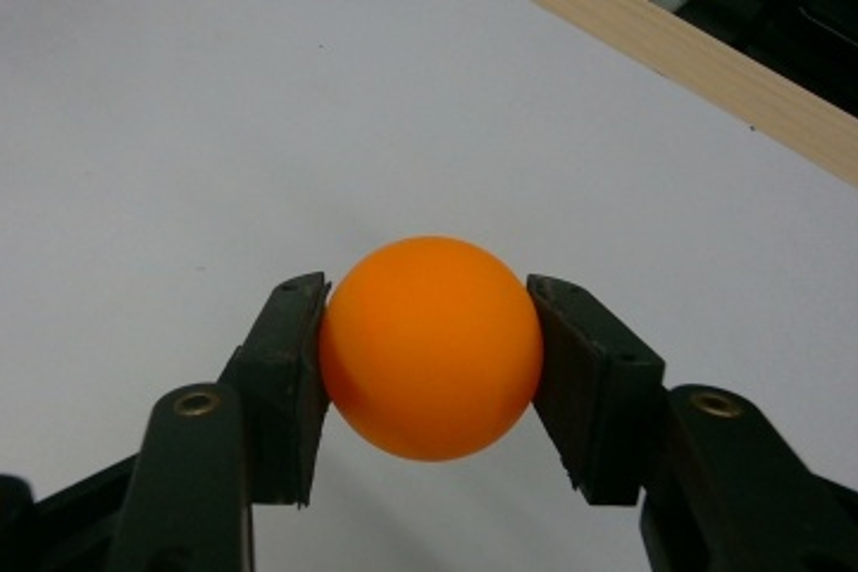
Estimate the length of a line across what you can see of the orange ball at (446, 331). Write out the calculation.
Actual size ≈ 3.5 cm
Edges: (352, 426), (509, 269)
Size in the image = √((509 - 352)² + (426 - 269)²) = 222 px
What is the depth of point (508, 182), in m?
0.228
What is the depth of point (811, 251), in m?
0.227
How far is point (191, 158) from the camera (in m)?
0.218
